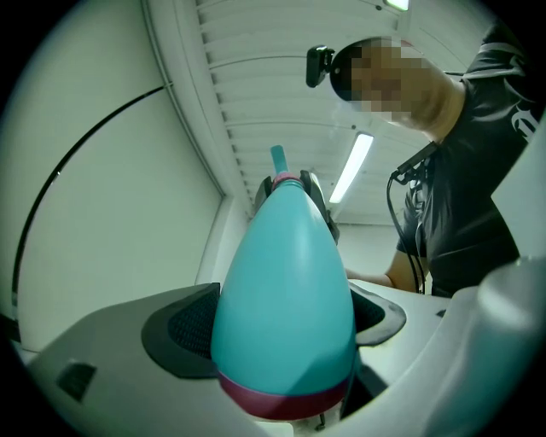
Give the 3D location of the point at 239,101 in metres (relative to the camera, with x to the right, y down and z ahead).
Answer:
(-0.440, -1.359, 1.158)

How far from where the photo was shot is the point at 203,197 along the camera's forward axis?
5.429 feet

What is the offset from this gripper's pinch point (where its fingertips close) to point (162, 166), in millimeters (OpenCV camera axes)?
(-1102, -543, 832)

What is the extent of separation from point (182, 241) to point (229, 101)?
1733 millimetres

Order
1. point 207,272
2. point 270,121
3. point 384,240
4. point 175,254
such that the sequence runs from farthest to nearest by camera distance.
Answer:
point 384,240, point 207,272, point 270,121, point 175,254

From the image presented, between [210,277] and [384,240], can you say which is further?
[384,240]

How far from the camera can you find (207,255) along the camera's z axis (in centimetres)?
173.9

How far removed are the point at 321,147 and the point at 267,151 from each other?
77.4 cm

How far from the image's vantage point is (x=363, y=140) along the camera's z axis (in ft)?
3.50

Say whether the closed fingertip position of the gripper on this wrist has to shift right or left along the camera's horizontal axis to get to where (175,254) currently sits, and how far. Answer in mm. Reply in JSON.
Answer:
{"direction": "left", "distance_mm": 1142}

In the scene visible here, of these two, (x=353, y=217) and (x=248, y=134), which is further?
(x=353, y=217)

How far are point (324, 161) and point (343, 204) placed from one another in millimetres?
962

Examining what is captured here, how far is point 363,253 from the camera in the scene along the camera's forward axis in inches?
98.03

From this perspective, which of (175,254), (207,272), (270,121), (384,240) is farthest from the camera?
(384,240)

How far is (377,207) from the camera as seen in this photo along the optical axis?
237.5cm

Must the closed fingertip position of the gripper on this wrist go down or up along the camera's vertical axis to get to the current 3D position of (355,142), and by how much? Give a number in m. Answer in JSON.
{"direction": "up", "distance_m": 0.849}

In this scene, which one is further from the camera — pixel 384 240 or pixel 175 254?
pixel 384 240

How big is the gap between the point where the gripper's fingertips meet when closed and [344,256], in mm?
2898

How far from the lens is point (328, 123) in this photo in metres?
1.31

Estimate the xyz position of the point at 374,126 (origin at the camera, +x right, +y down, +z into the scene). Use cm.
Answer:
(123.0, -115.4, 118.6)

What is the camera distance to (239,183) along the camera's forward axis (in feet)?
7.35

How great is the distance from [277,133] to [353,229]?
8.485 ft

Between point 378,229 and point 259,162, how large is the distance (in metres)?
3.11

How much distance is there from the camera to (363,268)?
234.0 cm

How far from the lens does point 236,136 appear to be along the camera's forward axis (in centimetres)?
157.0

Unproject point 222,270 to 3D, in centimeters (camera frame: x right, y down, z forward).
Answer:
(-87.4, 84.2, 187.5)

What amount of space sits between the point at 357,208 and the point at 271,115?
2.38m
